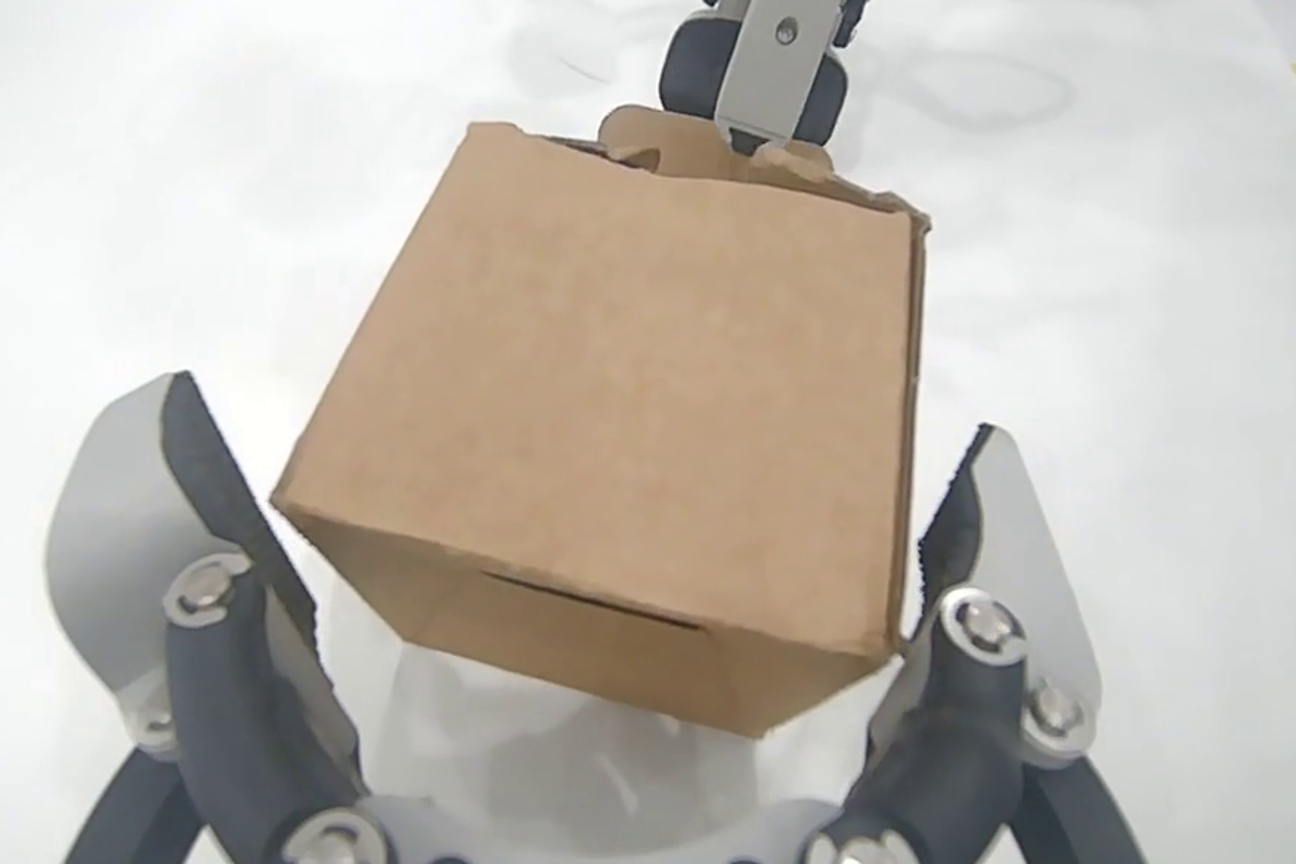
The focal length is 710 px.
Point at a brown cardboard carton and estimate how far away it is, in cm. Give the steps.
Pixel: (609, 434)
Opposite edges: (359, 327), (906, 477)
Apparent size = √((906 − 359)² + (477 − 327)²) = 567 px
True size ≈ 8.1 cm
Depth = focal length × true size ÷ apparent size = 710 × 8.1 ÷ 567 = 10.1 cm
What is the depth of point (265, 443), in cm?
18.2
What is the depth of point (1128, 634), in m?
0.16
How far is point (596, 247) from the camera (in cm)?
11.6
